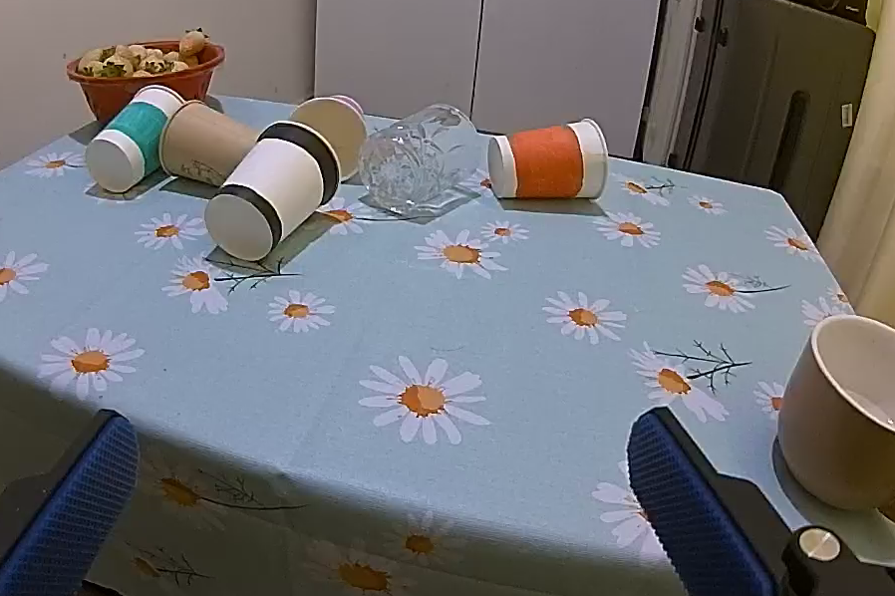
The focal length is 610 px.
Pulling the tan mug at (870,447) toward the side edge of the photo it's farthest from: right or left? Left.
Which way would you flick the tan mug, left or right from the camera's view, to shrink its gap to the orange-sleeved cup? Left.
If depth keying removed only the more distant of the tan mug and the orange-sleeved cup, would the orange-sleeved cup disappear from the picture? Yes.
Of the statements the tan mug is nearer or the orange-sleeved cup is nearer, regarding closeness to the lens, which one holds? The tan mug is nearer.
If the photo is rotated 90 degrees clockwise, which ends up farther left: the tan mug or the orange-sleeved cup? The tan mug.
